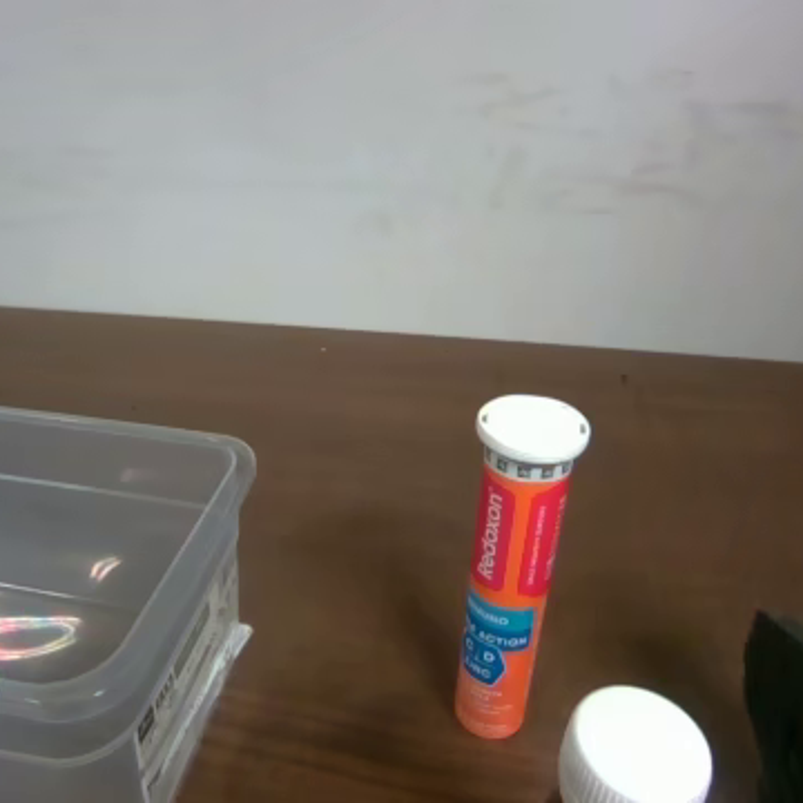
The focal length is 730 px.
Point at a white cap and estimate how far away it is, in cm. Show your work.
Pixel: (636, 757)
Opposite edges: (563, 745), (708, 745)
Size in the image = 708 - 563 = 145 px
Real size ≈ 3.0 cm
Depth = focal length * real size / size in the image = 730 * 3.0 / 145 = 15.1 cm
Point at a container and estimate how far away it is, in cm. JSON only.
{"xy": [531, 431], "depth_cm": 22.0}
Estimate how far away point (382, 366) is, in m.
0.565
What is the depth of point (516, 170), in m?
0.539
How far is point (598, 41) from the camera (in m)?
0.490
